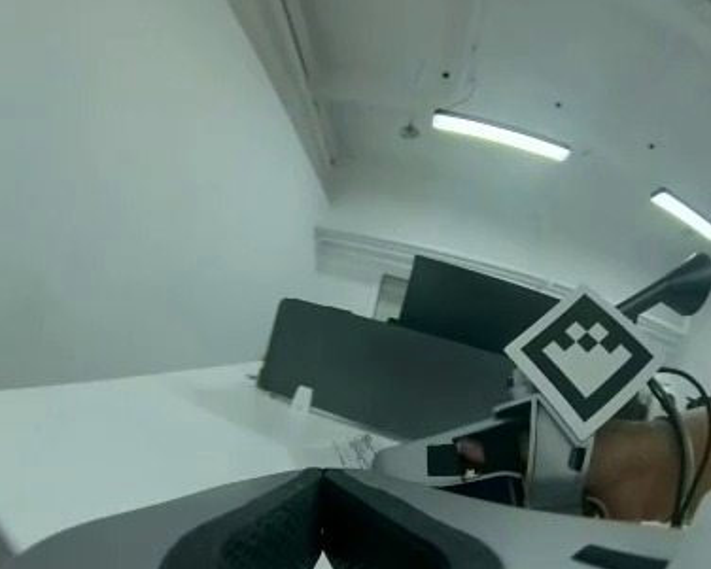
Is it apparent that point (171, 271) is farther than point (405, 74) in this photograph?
No

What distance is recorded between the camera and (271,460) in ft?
1.172

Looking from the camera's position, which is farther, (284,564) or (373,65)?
(373,65)

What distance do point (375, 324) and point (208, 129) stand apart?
1.494 metres

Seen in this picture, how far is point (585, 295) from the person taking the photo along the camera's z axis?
0.476 feet

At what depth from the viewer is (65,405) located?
10.32 inches

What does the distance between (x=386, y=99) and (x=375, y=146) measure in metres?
0.968

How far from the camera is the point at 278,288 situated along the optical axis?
2.706m

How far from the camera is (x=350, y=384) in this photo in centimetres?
61.7

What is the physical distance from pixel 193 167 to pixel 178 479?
5.083ft

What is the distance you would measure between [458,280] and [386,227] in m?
2.993

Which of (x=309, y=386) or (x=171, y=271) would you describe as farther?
(x=171, y=271)

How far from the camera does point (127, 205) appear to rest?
984 millimetres

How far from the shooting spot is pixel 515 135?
2217mm

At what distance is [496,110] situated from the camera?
266.6 centimetres

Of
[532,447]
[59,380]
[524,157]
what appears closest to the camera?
[532,447]

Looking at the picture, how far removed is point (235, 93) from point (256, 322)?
1.729 metres

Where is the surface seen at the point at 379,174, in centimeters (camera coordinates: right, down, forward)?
(33.5, -150.3, 387.5)

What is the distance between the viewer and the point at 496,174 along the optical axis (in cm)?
348.5

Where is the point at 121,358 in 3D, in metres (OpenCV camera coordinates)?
(-1.071, 0.312, 1.026)

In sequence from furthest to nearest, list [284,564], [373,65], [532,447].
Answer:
[373,65]
[532,447]
[284,564]

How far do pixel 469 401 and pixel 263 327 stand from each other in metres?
2.236

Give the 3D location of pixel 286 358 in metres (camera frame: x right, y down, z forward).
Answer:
(-0.163, 0.174, 0.646)
